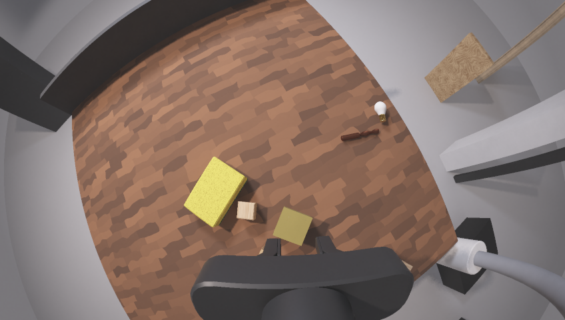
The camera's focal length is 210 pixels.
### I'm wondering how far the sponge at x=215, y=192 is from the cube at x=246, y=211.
about 64 mm

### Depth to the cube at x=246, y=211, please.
about 352 mm

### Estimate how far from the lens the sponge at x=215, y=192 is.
about 353 mm

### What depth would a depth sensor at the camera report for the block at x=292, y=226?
about 328 mm

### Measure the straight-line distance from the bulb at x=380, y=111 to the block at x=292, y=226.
about 286 mm

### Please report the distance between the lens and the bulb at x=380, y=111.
about 395 mm

